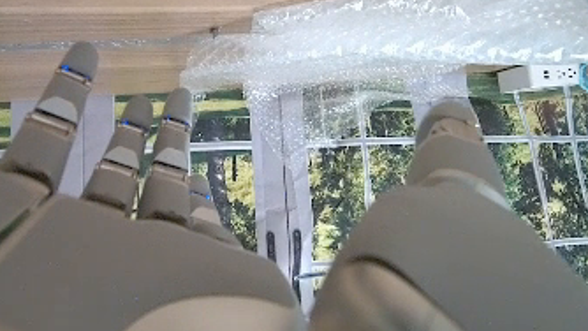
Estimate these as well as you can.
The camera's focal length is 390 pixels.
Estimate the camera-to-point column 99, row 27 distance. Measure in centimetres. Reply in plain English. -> From the viewpoint of this photo, point column 99, row 27 is 30.6 centimetres away.
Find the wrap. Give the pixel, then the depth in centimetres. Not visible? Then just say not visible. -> column 470, row 27, 31.4 centimetres
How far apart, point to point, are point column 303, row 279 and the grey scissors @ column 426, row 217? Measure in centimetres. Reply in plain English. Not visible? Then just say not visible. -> not visible
